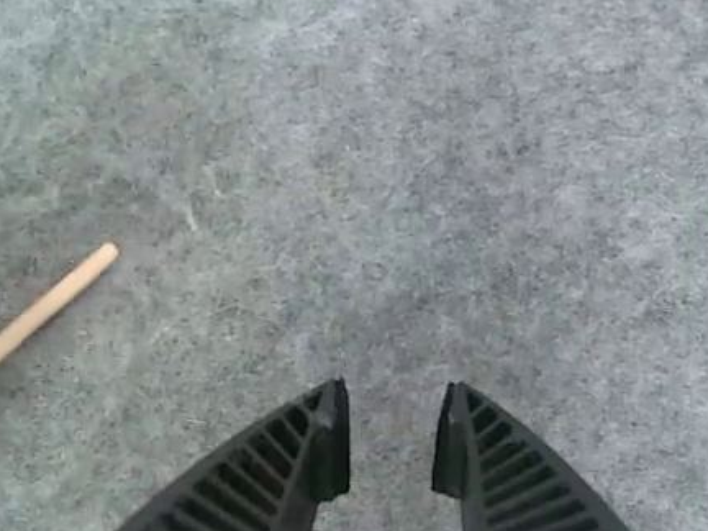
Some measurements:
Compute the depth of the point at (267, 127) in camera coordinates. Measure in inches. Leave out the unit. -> 8.7
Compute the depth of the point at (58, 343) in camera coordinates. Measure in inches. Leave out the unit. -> 8.0
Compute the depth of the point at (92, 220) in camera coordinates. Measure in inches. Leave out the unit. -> 8.5
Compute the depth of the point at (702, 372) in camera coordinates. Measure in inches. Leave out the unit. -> 7.4
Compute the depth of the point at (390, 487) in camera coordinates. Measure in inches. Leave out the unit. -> 7.2
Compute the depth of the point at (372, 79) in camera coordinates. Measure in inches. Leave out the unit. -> 8.9
